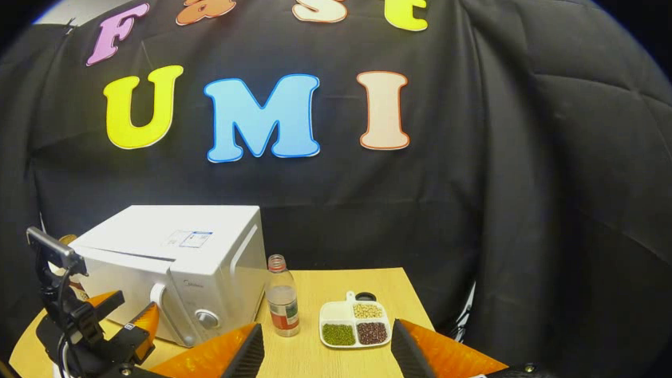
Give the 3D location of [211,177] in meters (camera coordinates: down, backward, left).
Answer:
(-0.050, -0.724, 0.383)

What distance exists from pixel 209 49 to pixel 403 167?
2.535 ft

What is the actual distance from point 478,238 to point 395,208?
14.57 inches

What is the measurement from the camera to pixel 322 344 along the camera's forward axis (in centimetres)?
44.1

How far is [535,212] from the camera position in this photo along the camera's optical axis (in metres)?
0.551

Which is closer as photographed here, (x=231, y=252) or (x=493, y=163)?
(x=231, y=252)

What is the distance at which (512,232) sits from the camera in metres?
0.610

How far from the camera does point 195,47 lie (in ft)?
2.041

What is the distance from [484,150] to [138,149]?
112.8 centimetres

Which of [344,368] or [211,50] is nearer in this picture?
[344,368]

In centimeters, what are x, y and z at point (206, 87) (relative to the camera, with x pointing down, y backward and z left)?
(-37.2, -66.3, 39.0)

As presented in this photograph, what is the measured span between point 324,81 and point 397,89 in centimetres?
23.0

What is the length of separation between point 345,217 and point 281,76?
0.541m

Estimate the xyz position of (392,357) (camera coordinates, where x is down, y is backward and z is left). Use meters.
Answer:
(0.378, -0.399, -0.120)

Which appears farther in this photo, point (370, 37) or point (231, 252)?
point (370, 37)

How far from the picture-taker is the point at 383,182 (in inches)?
31.65

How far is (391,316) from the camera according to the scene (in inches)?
20.77

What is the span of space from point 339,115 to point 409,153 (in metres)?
0.258

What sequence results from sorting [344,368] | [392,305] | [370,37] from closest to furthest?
[344,368]
[392,305]
[370,37]

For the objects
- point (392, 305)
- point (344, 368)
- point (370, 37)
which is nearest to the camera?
point (344, 368)

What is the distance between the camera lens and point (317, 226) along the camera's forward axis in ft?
2.640

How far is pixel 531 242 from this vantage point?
21.84 inches

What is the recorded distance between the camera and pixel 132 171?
0.661 m
